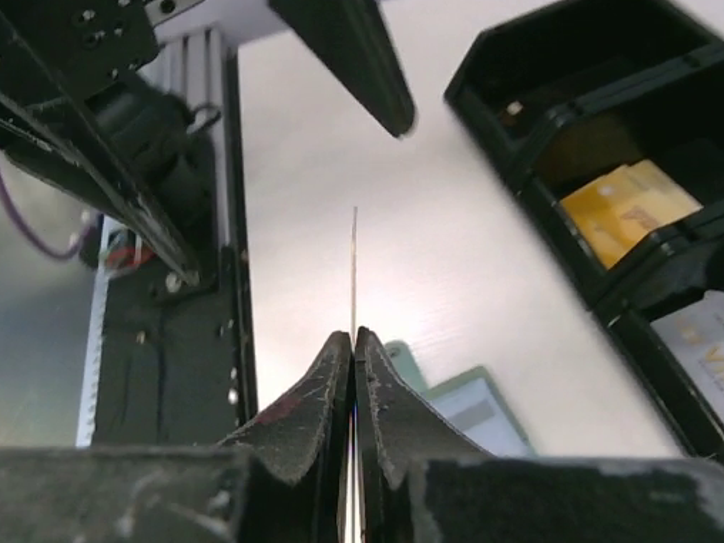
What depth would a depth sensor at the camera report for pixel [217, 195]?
Estimated at 527 mm.
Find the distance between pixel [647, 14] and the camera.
Pixel [647, 14] sits about 448 mm away.
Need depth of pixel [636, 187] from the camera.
422 mm from the camera.
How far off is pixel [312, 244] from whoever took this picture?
Somewhere near 475 mm.
